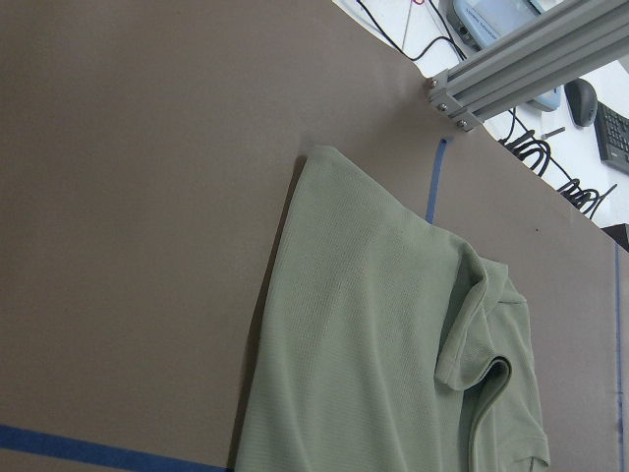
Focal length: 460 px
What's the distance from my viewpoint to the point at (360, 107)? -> 16.4 in
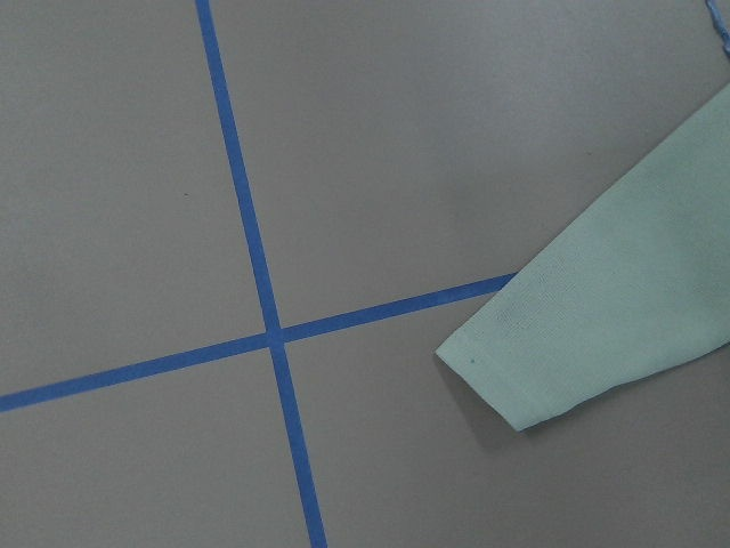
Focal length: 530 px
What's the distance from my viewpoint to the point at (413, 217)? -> 14.9 in
